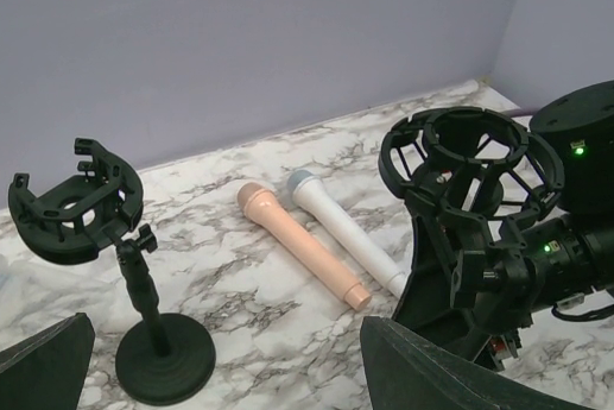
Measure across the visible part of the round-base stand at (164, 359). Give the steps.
Physical size ≈ 10.7 cm
Opposite edges: (117, 377), (212, 343)
Size in pixels = √((212 - 117)² + (377 - 343)²) = 101 px
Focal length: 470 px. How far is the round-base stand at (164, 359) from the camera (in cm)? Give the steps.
Depth = focal length · physical size / size in pixels = 470 · 10.7 / 101 = 49.8 cm
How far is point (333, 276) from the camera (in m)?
0.56
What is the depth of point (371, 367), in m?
0.14
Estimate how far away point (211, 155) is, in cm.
75.5
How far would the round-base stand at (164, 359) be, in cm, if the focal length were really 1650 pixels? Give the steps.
Depth = focal length · physical size / size in pixels = 1650 · 10.7 / 101 = 174.8 cm
